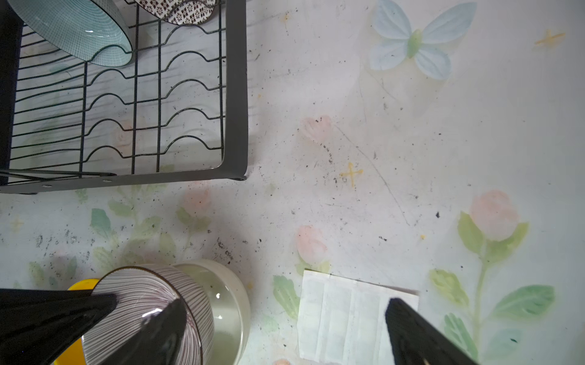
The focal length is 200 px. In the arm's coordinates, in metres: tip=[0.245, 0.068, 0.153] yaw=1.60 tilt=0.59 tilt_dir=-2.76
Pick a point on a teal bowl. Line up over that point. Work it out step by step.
Teal bowl: pixel (84, 27)
Where the gripper would land: (313, 251)
Gap right in the image ~ -0.301 m
Gap up in the image ~ 0.276 m
Image right, in the arm's axes = (cos(yaw), sin(yaw)) = (cos(1.60), sin(1.60)) = (-0.029, 1.000)
Image up, in the arm's axes = (-sin(yaw), cos(yaw)) = (-1.000, -0.029)
Move = gap right * image right + gap up * image up = -0.301 * (-0.029, 1.000) + 0.276 * (-1.000, -0.029) = (-0.267, -0.309) m
Goal = tip + move = (0.245, 0.068) + (-0.267, -0.309) = (-0.022, -0.241) m
Length of the move = sqrt((-0.267)**2 + (-0.309)**2) = 0.408 m
Already lined up (within 0.02 m)? 0.408 >= 0.02, so no
